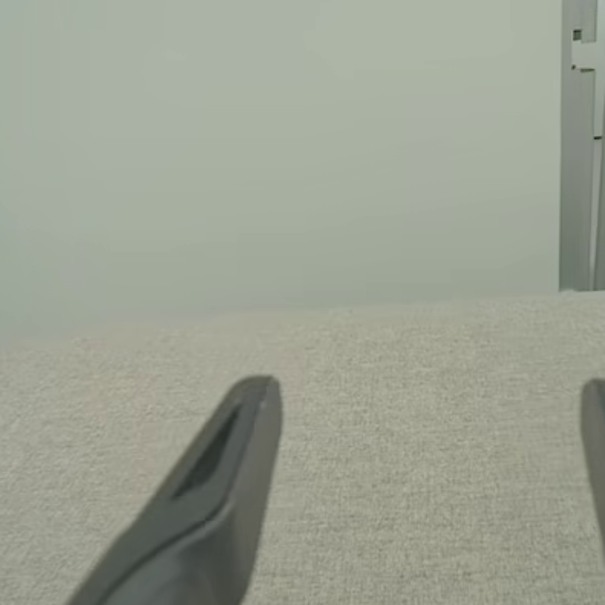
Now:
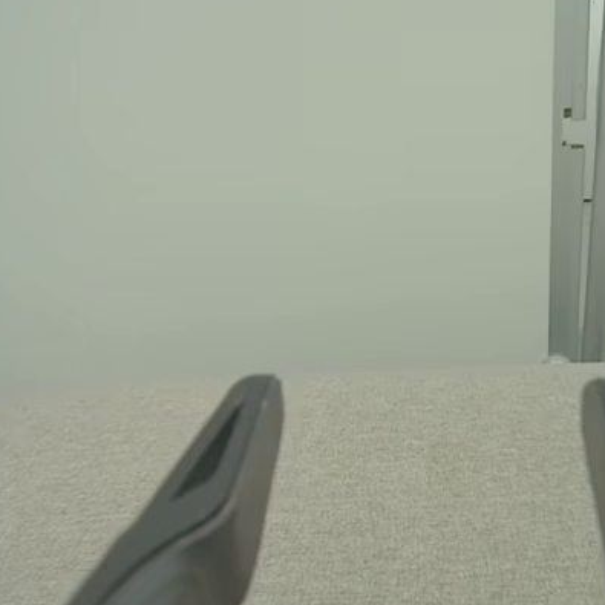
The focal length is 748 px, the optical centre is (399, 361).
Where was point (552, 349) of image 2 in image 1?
[562, 270]
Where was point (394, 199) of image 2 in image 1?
[399, 131]
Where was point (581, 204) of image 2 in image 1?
[592, 131]
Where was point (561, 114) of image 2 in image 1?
[570, 36]
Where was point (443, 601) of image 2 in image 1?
[453, 522]
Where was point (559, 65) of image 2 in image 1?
out of view
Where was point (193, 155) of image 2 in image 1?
[191, 89]
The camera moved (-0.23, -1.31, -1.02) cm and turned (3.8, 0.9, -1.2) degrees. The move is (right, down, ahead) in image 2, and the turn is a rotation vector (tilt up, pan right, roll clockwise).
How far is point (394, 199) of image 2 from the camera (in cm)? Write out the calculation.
Same point in image 1: (399, 131)
Lens distortion: small
Without the rotation = (399, 131) rotated by (-3.8, -0.9, 1.2) degrees = (392, 184)
Disparity in y = 184 − 199 = -15 px
Pixels from centre = 184 − 361 = -177 px
Depth = (focal length × move down − pixels from centre × move ahead) ÷ disparity = (748 × (-1.31) − (-177) × (-1.02)) ÷ (-15) = (-979.88 − 180.54) ÷ (-15) = -1160.42 ÷ (-15) = 77.4 cm
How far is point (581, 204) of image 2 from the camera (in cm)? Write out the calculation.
Same point in image 1: (592, 131)
Lens distortion: small
Without the rotation = (592, 131) rotated by (-3.8, -0.9, 1.2) degrees = (580, 189)
Disparity in y = 189 − 204 = -15 px
Pixels from centre = 189 − 361 = -172 px
Depth = (focal length × move down − pixels from centre × move ahead) ÷ disparity = (748 × (-1.31) − (-172) × (-1.02)) ÷ (-15) = (-979.88 − 175.44) ÷ (-15) = -1155.32 ÷ (-15) = 77.0 cm
